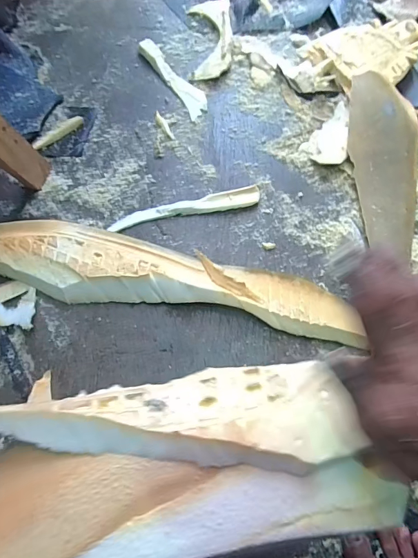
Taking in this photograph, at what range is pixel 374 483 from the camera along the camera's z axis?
0.997ft

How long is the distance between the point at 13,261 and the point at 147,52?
49.2 cm

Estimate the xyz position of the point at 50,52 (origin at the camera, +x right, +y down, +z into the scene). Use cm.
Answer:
(-32.8, -47.0, 81.8)

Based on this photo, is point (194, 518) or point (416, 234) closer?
point (194, 518)

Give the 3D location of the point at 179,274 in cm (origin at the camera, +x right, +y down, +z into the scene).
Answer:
(-4.5, -0.6, 59.8)

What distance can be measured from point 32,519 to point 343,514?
227mm

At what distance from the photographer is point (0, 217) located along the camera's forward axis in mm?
680

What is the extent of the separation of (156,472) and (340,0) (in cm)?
92.3

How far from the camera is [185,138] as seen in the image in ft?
2.389

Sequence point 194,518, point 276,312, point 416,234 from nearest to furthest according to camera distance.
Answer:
point 194,518
point 276,312
point 416,234

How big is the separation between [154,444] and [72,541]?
0.084 metres

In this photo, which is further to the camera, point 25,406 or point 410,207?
point 410,207

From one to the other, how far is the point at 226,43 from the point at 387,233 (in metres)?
0.490

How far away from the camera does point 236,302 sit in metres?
0.584

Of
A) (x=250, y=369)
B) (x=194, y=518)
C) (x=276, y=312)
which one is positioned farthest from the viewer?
(x=276, y=312)

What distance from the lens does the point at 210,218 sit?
66.5 cm

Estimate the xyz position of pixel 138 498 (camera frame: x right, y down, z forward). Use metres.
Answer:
(-0.051, 0.161, 0.285)

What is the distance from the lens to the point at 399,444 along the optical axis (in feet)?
0.831

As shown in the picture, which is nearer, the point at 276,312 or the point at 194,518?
the point at 194,518

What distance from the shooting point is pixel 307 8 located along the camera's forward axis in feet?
2.674

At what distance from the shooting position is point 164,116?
0.744 meters

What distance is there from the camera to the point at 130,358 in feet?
1.915

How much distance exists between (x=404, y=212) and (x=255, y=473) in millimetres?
511
